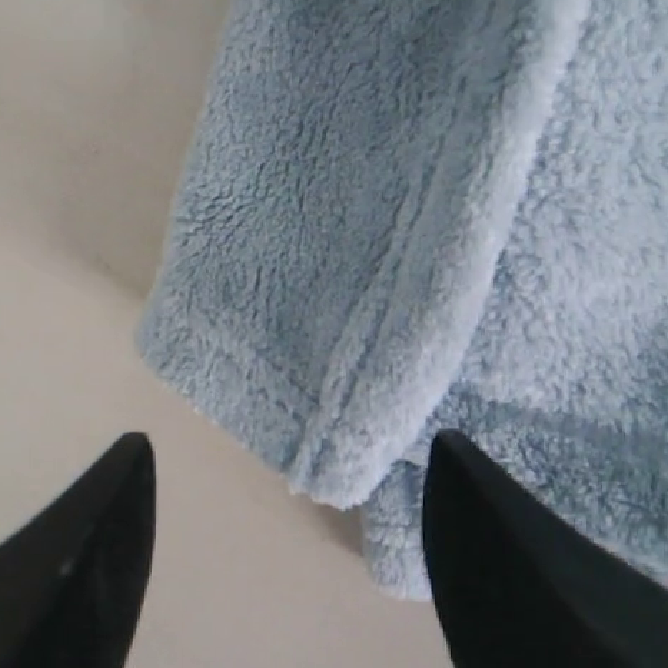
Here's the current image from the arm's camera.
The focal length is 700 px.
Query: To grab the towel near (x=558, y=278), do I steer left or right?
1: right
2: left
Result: 1
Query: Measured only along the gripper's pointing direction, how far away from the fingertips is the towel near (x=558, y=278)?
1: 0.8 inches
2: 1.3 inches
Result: 2
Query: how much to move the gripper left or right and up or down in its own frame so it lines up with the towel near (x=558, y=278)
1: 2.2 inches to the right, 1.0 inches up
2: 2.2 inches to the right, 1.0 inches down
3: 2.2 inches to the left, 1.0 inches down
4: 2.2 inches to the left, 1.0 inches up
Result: 1
